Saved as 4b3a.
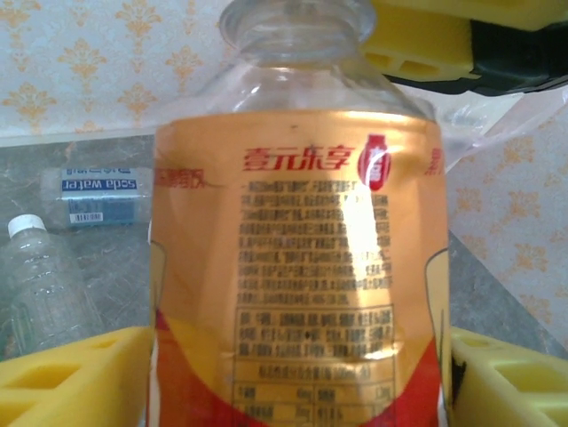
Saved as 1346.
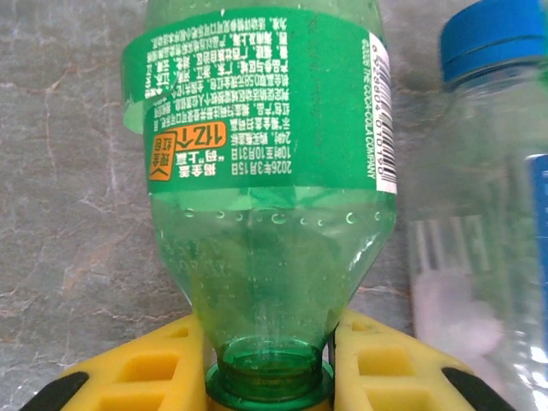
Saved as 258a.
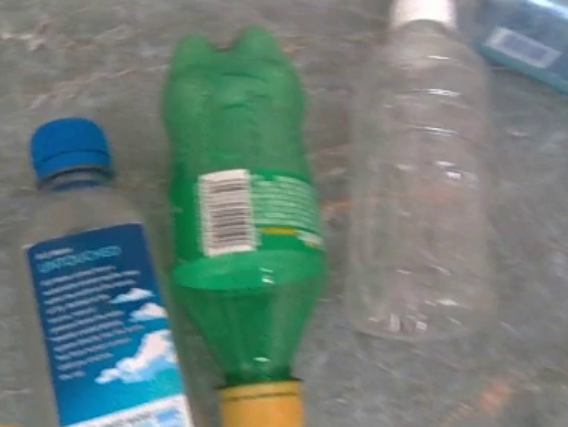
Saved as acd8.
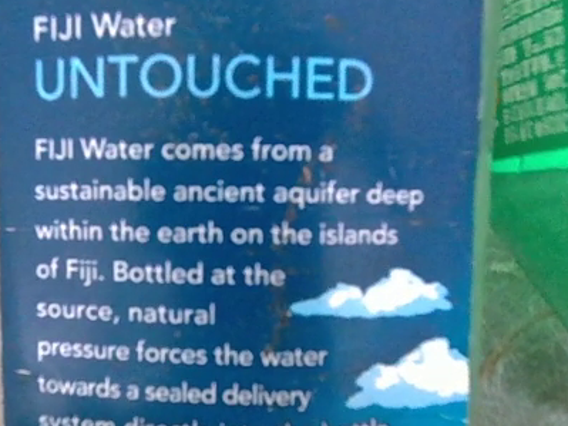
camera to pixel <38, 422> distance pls Around 52 millimetres.
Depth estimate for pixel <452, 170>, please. Around 57 millimetres.
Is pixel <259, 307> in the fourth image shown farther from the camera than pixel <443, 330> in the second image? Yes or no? No.
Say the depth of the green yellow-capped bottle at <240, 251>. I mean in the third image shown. Around 206 millimetres.
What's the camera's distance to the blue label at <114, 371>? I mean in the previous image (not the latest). Around 190 millimetres.
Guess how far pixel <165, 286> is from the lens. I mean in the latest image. Around 52 millimetres.
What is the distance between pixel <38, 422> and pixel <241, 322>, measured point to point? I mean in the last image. Around 23 millimetres.
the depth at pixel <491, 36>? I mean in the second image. Around 104 millimetres.
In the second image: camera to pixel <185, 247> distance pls Around 65 millimetres.
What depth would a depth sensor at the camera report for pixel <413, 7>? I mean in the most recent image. Around 56 millimetres.
